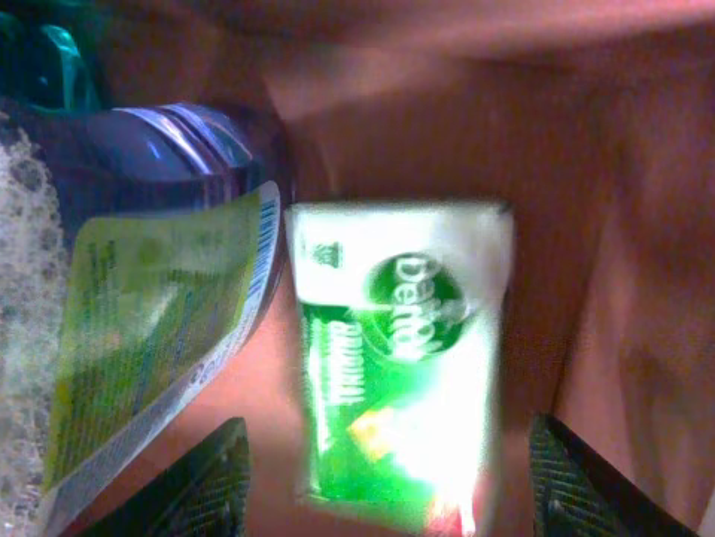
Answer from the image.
Q: From the surface at (96, 140), how far is the surface at (563, 512)?
A: about 8.5 centimeters
Q: How far would I have to move to get from the surface at (414, 117) to the surface at (207, 38) in a straight line?
A: about 6.6 centimeters
Q: The surface at (508, 60) and the surface at (113, 38): distance?
A: about 11.6 centimeters
Q: What distance is the surface at (508, 60) from the camera at?
A: about 13.0 centimeters
